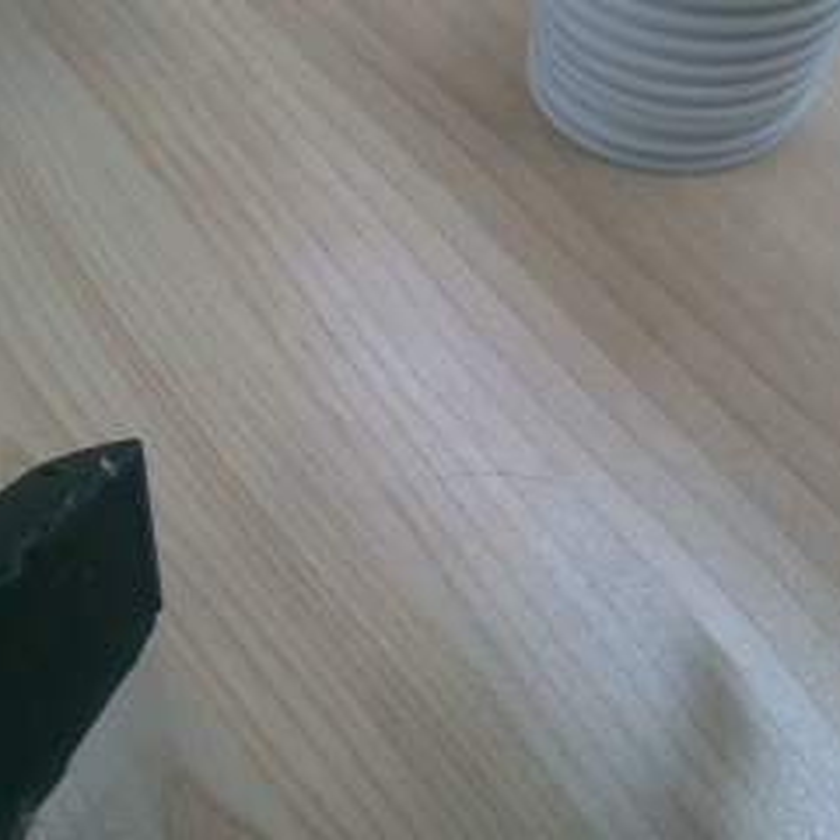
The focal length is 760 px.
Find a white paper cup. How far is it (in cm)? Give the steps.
Pixel: (673, 82)
Opposite edges: (530, 85), (817, 85)
Size in pixels = 817 - 530 = 287 px
True size ~ 6.7 cm
Depth = focal length * true size / size in pixels = 760 * 6.7 / 287 = 17.7 cm
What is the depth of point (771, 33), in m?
0.153
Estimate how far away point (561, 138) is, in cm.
19.1
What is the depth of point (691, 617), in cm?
13.5
